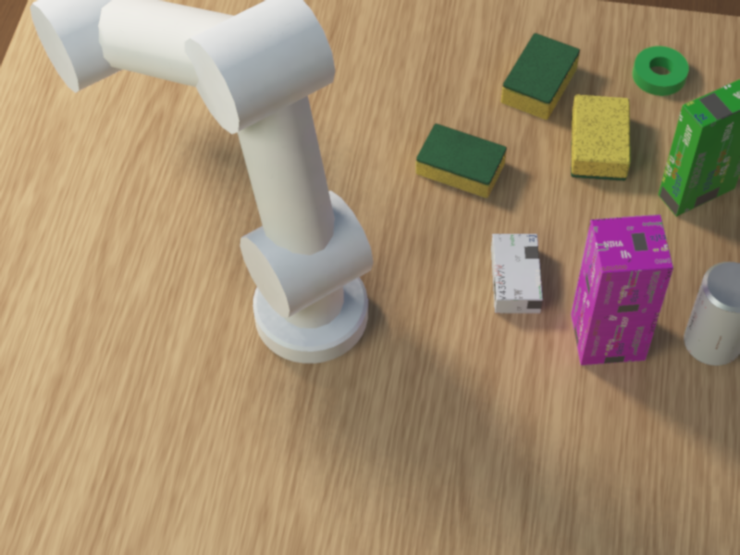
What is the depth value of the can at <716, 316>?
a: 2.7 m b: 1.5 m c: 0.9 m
b
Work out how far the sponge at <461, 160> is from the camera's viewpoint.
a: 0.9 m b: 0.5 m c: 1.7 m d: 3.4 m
c
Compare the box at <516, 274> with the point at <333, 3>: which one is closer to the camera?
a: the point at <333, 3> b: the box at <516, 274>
b
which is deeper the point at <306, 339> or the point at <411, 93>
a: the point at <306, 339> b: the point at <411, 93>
b
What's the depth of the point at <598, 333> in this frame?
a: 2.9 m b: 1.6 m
b
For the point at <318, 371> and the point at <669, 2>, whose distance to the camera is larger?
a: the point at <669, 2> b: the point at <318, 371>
a
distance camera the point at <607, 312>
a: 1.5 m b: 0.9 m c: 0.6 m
a
